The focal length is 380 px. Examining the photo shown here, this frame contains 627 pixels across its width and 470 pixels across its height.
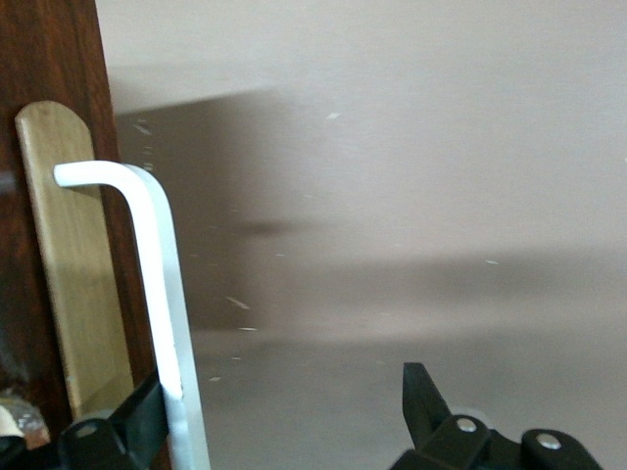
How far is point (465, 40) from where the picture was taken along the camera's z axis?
0.237 metres

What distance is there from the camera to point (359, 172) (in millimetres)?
258

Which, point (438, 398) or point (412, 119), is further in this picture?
point (412, 119)

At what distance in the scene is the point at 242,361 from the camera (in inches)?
11.44

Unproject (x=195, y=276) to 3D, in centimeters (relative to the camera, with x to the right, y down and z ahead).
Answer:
(-9.1, 2.8, 28.6)

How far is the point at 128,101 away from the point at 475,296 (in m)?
0.283

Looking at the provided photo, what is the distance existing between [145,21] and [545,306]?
1.112 ft

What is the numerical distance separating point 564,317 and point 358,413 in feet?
0.522

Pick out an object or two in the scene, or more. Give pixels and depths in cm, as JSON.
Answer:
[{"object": "handle", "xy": [163, 294], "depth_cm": 11.7}]

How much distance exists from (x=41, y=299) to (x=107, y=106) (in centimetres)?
8.3

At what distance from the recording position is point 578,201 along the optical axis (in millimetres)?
241

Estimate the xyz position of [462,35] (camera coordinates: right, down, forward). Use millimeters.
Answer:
(92, -128, 237)

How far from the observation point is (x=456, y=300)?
10.26 inches

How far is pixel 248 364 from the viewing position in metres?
0.290

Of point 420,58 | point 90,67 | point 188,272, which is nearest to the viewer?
point 90,67

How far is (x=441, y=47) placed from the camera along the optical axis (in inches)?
9.45

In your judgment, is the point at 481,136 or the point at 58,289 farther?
the point at 481,136

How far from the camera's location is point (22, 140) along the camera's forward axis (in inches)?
4.82
